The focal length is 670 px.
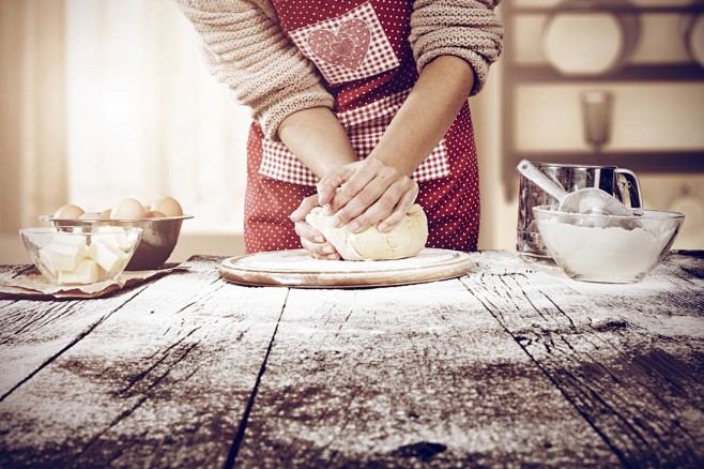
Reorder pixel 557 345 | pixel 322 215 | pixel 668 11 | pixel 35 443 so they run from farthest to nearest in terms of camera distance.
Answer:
pixel 668 11, pixel 322 215, pixel 557 345, pixel 35 443

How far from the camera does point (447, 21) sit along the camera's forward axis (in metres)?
1.38

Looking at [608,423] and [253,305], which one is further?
[253,305]

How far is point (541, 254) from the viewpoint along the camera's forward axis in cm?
126

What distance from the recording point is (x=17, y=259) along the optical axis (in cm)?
401

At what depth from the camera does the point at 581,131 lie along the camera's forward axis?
11.2 ft

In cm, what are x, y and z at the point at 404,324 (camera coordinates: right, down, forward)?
(6, 10, 72)

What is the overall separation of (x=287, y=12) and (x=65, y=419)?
1159 mm

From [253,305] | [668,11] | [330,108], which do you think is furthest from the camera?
[668,11]

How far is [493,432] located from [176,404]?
0.22 metres

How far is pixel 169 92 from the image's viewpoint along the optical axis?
3871mm

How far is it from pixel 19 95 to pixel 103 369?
399 cm

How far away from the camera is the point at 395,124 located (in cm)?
128

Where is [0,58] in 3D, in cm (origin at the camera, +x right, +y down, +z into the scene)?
(-210, -105, 399)

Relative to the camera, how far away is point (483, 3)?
4.70 ft

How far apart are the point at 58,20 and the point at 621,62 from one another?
3.13m

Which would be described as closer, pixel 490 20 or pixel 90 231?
pixel 90 231

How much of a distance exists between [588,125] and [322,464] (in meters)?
3.19

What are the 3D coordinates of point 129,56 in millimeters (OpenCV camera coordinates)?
(-1299, -1042, 3896)

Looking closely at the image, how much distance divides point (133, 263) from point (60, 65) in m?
3.27

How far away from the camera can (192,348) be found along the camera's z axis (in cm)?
63

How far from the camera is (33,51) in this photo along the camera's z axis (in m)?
3.95

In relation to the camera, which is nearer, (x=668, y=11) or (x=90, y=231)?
(x=90, y=231)
